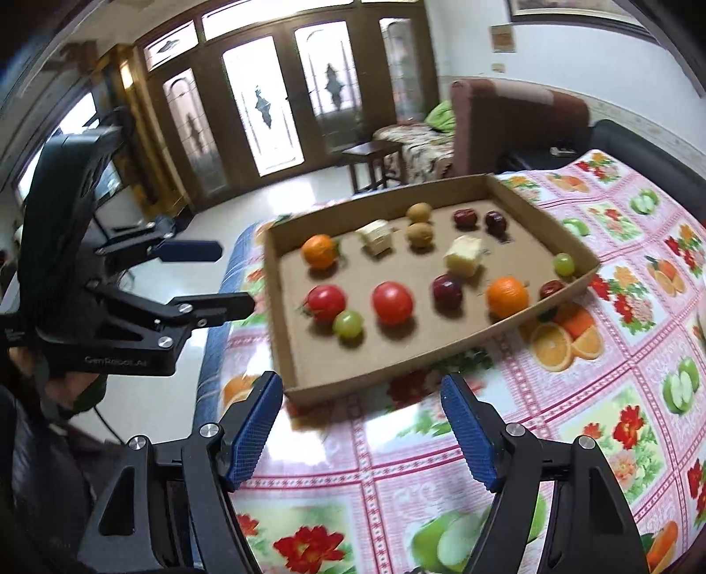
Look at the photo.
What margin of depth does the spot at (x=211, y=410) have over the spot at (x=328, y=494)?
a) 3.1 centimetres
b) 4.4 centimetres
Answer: b)
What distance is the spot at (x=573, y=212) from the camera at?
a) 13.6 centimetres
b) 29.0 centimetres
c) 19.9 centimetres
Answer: b)
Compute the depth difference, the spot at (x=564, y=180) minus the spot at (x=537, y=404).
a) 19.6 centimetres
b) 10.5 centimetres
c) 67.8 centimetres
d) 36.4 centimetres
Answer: a)
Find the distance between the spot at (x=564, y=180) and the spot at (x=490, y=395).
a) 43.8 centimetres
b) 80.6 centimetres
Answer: a)
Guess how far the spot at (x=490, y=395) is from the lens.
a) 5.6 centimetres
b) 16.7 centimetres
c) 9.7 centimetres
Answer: b)
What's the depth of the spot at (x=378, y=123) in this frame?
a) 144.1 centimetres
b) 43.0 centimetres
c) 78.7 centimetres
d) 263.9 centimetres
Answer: d)
